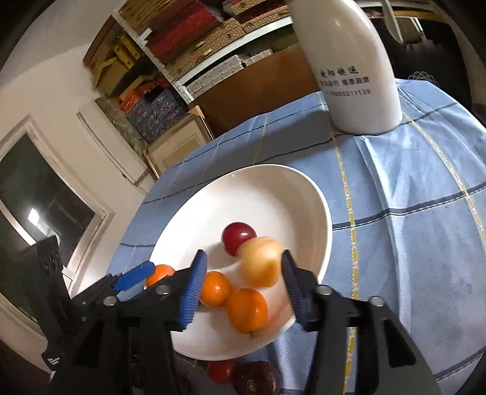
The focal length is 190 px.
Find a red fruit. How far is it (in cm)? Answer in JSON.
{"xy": [237, 233], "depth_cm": 19.1}
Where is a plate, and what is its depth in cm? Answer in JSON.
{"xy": [275, 199], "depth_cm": 24.0}
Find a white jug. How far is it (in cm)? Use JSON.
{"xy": [368, 111], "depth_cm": 20.1}
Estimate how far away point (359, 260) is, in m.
0.142
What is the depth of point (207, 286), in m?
0.164
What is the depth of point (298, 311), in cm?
7.5
